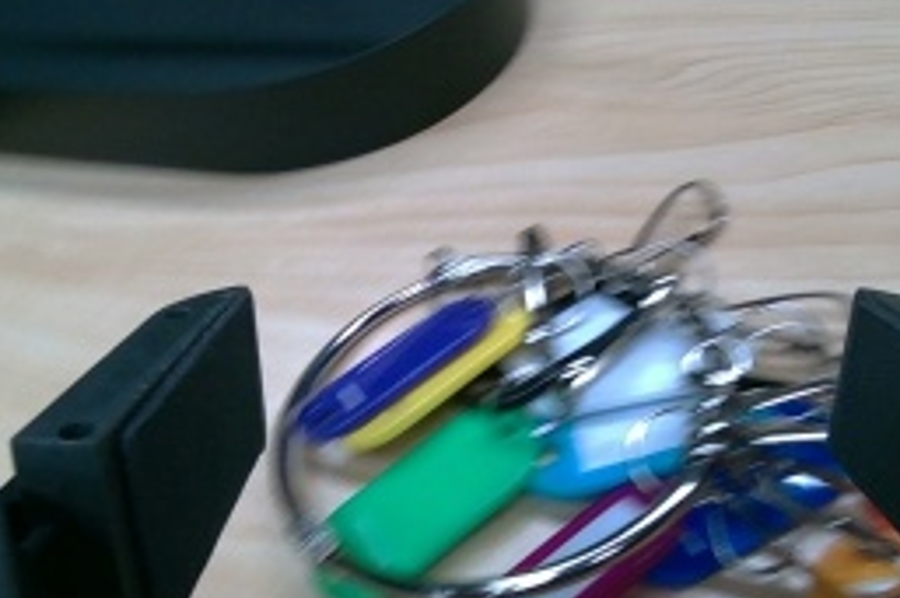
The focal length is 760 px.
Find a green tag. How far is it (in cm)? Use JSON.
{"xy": [453, 480], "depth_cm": 13.8}
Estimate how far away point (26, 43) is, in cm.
30.4
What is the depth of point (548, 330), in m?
0.153
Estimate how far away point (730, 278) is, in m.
0.169
